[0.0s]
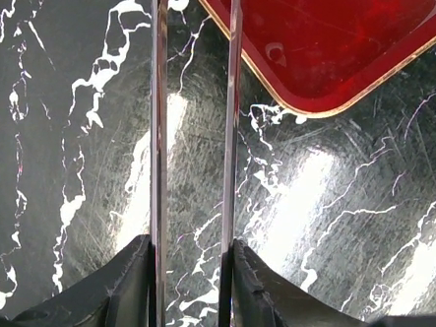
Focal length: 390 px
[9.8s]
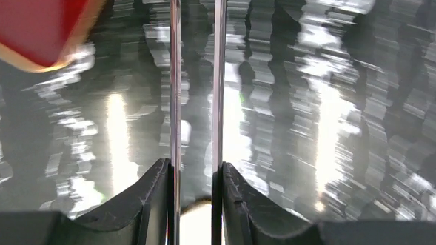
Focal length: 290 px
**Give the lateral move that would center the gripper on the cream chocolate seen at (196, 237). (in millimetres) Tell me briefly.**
For the cream chocolate seen at (196, 237): 3mm to the left.

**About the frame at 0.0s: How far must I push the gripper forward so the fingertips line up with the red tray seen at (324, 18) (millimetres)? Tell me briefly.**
134mm along the approach axis.

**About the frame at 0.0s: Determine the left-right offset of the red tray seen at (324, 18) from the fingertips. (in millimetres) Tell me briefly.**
Roughly 72mm to the right.

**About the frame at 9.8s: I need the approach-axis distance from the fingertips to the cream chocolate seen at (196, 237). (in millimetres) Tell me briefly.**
About 43mm, forward only.

